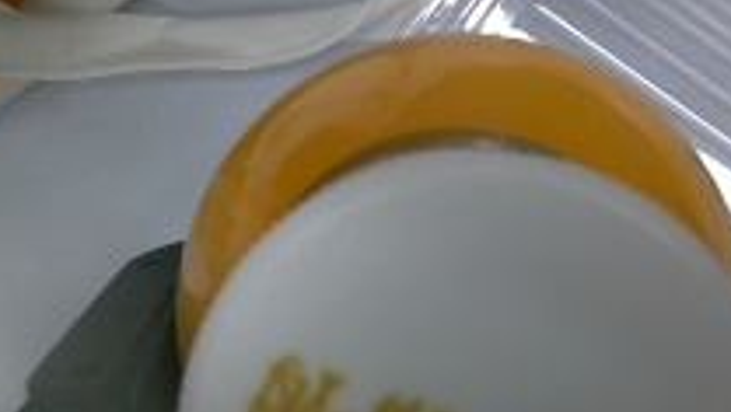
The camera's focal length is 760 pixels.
| range to the surface at (113, 232) | 24.3 centimeters |
| the surface at (54, 326) camera range | 24.6 centimeters |
| the bag strap at pixel (159, 40) range from camera | 23.6 centimeters |
